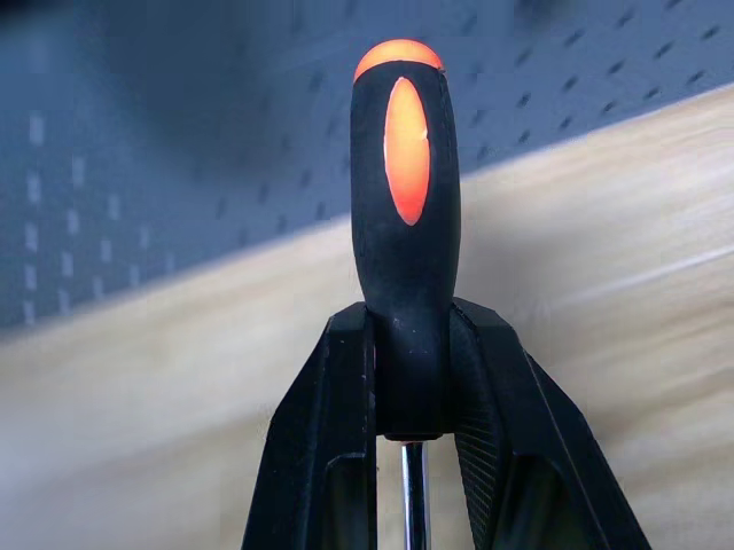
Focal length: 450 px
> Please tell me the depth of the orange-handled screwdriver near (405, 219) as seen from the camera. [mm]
86 mm
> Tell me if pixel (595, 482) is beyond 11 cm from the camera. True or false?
false
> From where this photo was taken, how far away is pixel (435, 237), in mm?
87 mm
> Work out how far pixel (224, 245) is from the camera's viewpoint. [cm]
26.9 cm
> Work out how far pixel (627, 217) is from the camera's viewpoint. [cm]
22.6 cm
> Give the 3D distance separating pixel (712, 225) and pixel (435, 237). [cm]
20.3 cm
